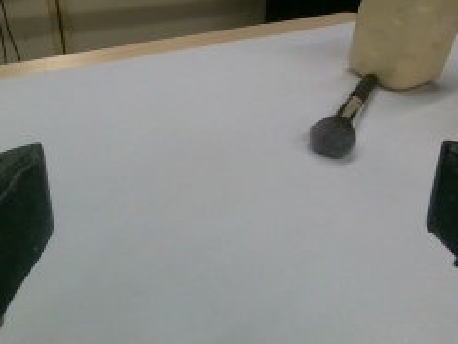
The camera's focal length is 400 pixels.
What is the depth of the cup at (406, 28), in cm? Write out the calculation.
Physical size ≈ 9.8 cm
Endpoints: (357, 16), (454, 40)
Apparent size = √((454 − 357)² + (40 − 16)²) = 100 px
Depth = focal length × physical size / apparent size = 400 × 9.8 / 100 = 39.2 cm
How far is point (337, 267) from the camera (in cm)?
22.2
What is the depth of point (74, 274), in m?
0.21
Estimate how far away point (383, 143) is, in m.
0.33
